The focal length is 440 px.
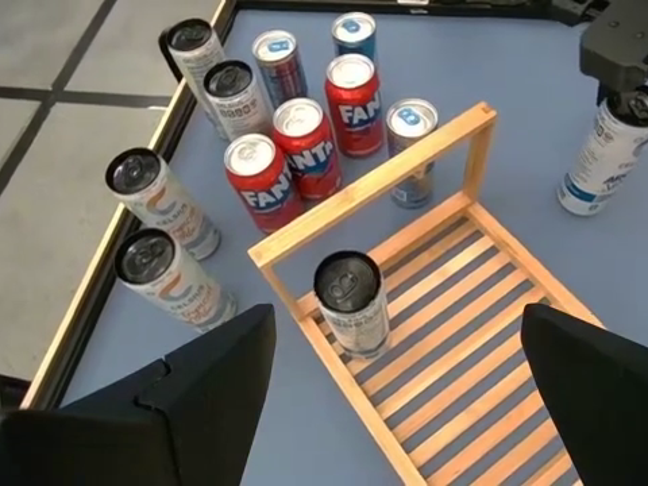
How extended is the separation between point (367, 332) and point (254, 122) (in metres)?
0.273

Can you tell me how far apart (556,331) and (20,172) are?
6.957 ft

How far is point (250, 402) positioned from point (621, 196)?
0.568m

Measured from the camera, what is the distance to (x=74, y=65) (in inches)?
81.81

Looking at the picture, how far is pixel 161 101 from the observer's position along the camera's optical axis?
1.876 metres

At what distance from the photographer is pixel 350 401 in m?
0.435

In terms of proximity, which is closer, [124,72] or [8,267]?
[8,267]

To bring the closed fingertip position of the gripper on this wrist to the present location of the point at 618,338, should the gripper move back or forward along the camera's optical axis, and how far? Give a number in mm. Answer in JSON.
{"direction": "back", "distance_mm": 30}

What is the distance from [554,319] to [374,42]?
51.3cm

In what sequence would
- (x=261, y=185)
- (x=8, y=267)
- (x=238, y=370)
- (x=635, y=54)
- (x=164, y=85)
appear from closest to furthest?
(x=238, y=370) → (x=635, y=54) → (x=261, y=185) → (x=8, y=267) → (x=164, y=85)

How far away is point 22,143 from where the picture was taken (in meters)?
1.869

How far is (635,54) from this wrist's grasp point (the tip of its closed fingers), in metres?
0.319

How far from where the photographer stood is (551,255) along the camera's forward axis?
1.592ft

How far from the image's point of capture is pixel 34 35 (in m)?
2.235

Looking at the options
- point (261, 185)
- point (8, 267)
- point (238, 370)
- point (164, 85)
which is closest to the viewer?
point (238, 370)

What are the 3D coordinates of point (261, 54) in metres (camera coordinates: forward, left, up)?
(0.528, 0.074, 0.224)

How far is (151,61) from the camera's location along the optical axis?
2.016 meters

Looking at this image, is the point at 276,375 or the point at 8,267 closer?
the point at 276,375

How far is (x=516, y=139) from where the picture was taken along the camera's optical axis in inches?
22.32

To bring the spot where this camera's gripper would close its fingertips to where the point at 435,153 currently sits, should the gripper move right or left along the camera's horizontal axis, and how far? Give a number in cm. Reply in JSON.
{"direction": "right", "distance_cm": 7.7}

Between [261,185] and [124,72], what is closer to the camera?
[261,185]

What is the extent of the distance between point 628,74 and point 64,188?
1.854 meters

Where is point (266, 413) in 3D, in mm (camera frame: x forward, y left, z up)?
(455, 58, -177)

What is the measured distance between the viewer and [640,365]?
2.63 inches

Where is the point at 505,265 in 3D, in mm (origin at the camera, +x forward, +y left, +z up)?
(487, -210, -26)

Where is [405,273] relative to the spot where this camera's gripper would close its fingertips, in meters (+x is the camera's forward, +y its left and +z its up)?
(0.396, -0.077, -0.015)

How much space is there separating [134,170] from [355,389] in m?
0.306
